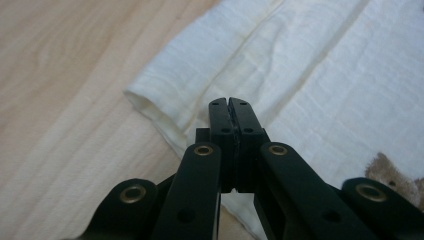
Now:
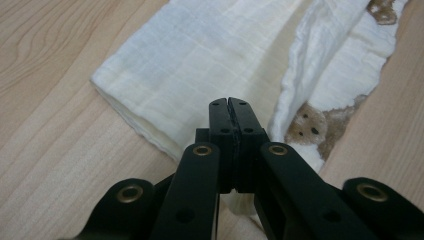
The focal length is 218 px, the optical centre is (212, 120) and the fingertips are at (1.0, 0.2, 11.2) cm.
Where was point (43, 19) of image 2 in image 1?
[62, 27]
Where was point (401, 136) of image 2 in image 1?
out of view
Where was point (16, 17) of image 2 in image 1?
[36, 26]
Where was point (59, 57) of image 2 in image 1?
[78, 66]
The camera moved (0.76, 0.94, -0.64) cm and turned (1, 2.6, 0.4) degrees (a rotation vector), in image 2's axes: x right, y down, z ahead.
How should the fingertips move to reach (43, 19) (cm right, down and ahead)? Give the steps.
In image 1: (62, 27)
Lens distortion: small, but the point shifts too little to triangulate reliably
Estimated depth: about 14.7 cm
Right of the camera = (x - centre x) * depth / focal length = (43 - 212) * 14.7 / 218 = -11.4 cm
Down from the camera = (y - centre y) * depth / focal length = (19 - 120) * 14.7 / 218 = -6.8 cm
From the fingertips = (right, down, depth) - fingertips = (-11.4, -6.8, 14.7) - (1.0, 0.2, 11.2) = (-12.4, -7.0, 3.5) cm
Would the fingertips close on that exact spot? no
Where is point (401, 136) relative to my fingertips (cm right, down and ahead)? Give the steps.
In image 1: out of view, so can't triangulate
Estimated depth: about 13.9 cm
Right of the camera: about 12.2 cm
Down from the camera: about 1.1 cm
From the fingertips = (right, down, depth) - fingertips = (12.2, 1.1, 13.9) - (1.0, 0.2, 11.2) = (11.2, 0.9, 2.7) cm
Would the fingertips close on that exact spot? no
